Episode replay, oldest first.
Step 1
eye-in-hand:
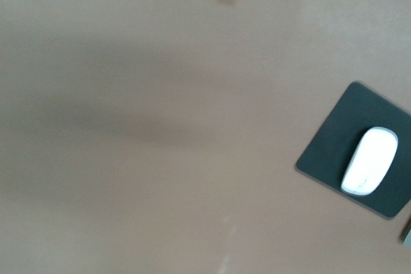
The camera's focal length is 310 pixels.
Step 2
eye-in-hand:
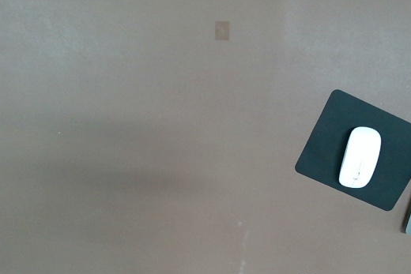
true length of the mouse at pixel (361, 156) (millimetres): 109
